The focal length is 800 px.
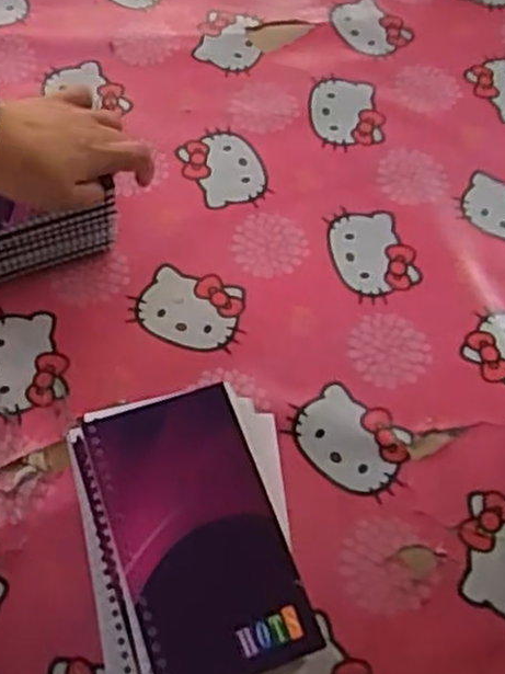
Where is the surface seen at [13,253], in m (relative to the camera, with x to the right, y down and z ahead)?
(-0.187, -0.065, 0.616)

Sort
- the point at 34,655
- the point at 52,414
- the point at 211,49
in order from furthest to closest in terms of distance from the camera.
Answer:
the point at 211,49, the point at 52,414, the point at 34,655

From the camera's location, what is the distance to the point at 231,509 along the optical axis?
1.404 ft

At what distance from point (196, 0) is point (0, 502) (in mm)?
530

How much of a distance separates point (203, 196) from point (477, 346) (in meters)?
0.26

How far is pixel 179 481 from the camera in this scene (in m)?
0.43

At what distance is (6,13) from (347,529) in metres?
0.57

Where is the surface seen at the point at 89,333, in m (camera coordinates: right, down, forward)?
(-0.132, -0.004, 0.652)

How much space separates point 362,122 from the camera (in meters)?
0.77

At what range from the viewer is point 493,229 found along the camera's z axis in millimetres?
759

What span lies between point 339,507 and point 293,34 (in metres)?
0.47

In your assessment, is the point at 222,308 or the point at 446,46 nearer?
the point at 222,308

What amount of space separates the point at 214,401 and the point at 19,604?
234 mm

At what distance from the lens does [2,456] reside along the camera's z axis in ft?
1.98

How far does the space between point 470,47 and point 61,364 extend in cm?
53.4

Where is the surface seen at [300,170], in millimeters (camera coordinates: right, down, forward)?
(45, -155, 745)

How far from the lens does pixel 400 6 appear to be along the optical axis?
2.763 ft

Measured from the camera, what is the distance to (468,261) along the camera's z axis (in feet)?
2.42

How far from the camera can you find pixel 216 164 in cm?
73.3

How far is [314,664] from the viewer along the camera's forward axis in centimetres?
59.1

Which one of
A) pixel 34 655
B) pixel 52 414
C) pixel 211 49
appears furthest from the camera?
pixel 211 49

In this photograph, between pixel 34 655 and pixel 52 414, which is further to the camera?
pixel 52 414

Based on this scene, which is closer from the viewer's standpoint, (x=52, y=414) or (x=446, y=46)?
(x=52, y=414)
